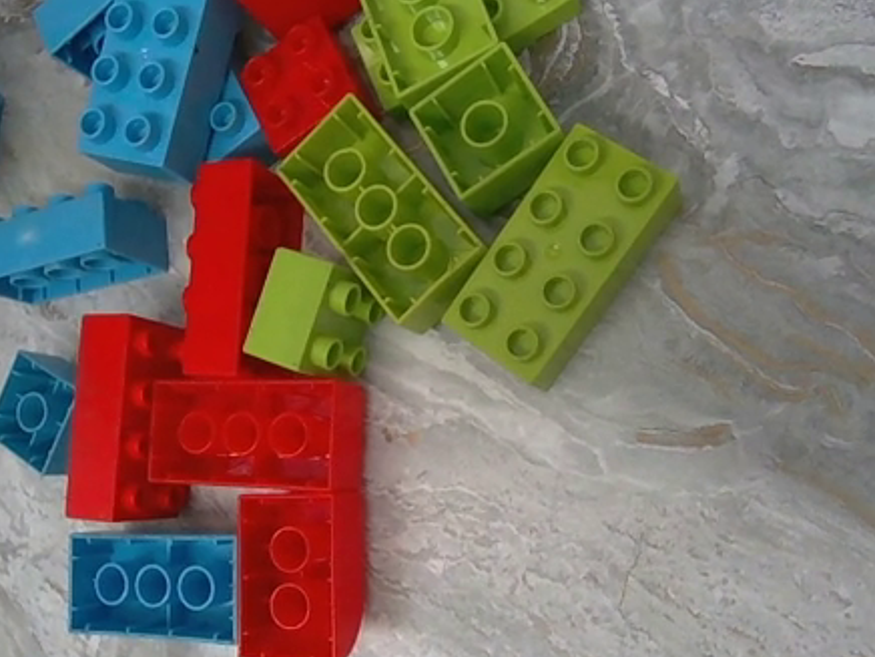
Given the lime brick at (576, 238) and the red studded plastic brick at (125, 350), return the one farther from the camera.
the red studded plastic brick

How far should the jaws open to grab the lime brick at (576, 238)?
about 33 millimetres

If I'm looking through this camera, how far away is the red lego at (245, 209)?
about 226 millimetres

